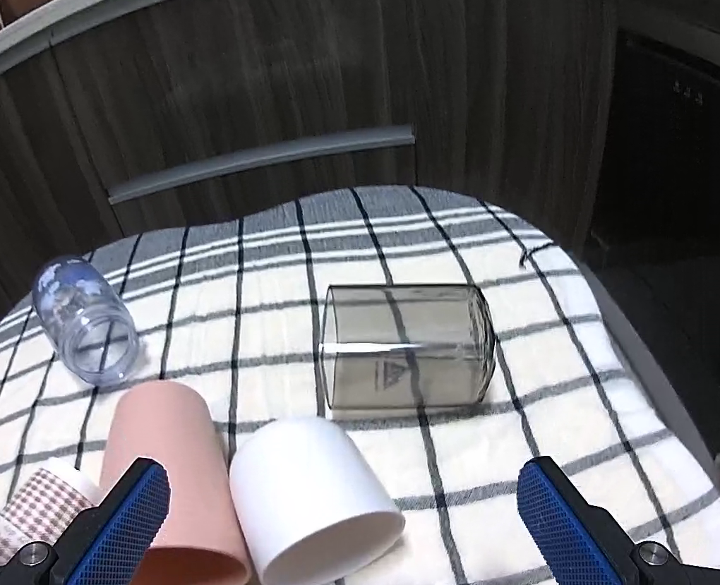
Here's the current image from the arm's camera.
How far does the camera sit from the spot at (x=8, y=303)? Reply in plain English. Looks like 77.5 cm.
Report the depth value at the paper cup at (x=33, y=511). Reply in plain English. It's 14.9 cm away.
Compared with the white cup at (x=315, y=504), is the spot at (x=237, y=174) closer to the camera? no
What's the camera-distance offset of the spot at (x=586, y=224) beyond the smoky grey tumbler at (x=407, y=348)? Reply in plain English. My estimate is 66.5 cm.
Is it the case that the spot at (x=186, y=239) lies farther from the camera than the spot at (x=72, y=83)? no
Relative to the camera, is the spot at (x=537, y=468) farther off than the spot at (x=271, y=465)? no
